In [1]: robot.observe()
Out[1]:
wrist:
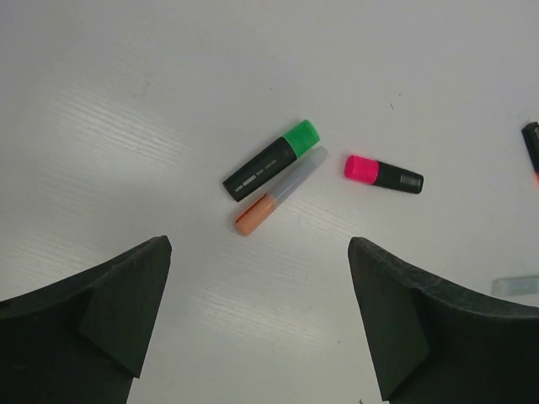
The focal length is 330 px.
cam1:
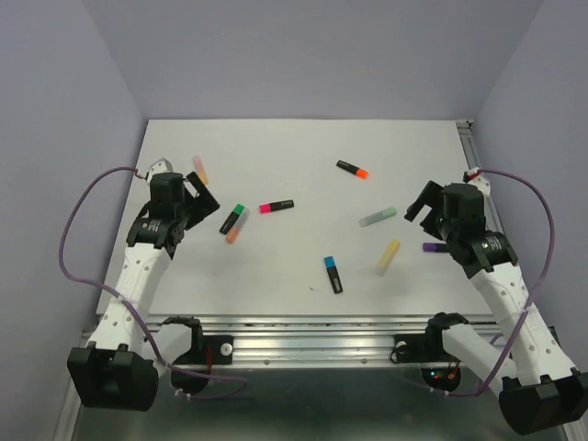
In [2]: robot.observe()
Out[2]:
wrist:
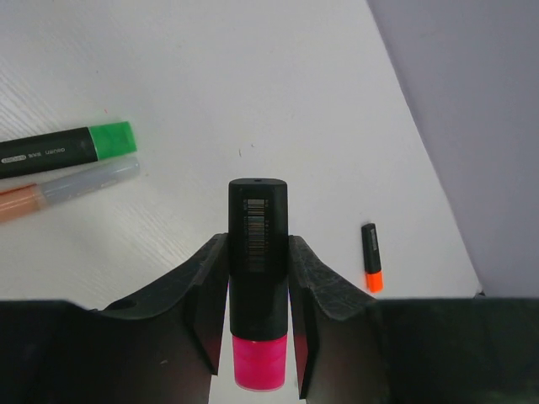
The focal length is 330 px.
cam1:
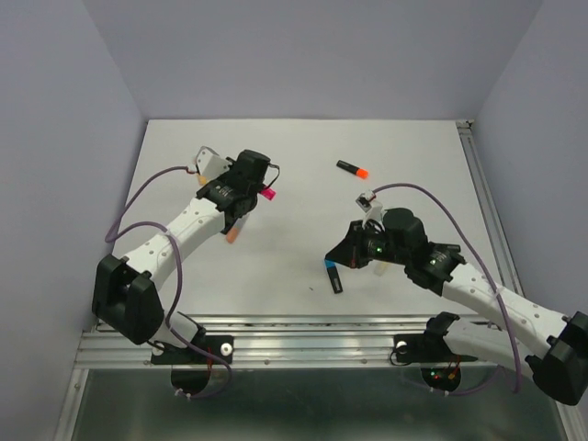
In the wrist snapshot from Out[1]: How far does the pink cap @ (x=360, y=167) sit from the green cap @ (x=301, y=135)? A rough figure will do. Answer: 8 cm
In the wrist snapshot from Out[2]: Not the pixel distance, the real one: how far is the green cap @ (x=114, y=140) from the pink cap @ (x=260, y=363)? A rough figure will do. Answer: 21 cm
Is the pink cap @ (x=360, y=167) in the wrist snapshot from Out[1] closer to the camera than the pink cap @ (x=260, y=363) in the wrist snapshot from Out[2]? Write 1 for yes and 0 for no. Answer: 0
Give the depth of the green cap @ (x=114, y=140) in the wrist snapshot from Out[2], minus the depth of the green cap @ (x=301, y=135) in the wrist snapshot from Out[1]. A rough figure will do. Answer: -6 cm
